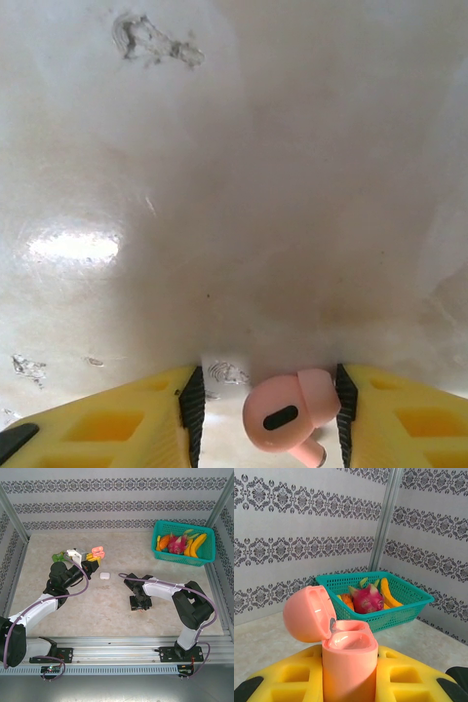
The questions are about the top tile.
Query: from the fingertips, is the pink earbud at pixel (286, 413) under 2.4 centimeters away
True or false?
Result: True
